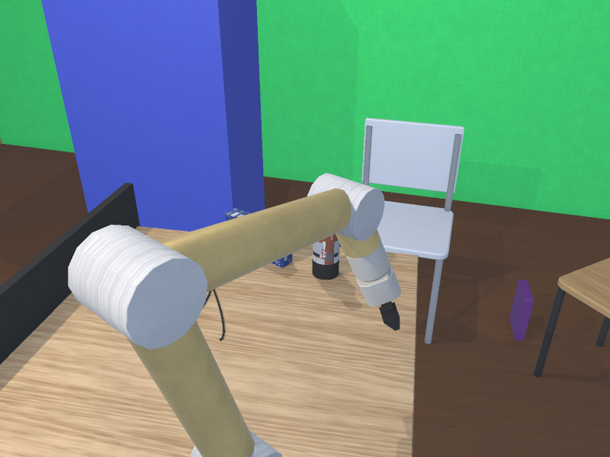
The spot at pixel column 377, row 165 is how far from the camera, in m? 2.413 m
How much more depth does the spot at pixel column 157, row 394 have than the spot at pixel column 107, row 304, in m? 0.501 m
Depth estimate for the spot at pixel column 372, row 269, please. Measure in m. 0.754 m
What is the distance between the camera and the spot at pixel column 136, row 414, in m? 0.849 m
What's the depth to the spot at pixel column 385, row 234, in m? 2.222 m
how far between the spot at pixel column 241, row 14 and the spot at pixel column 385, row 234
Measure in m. 1.047 m
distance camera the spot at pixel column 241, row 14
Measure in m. 2.058 m
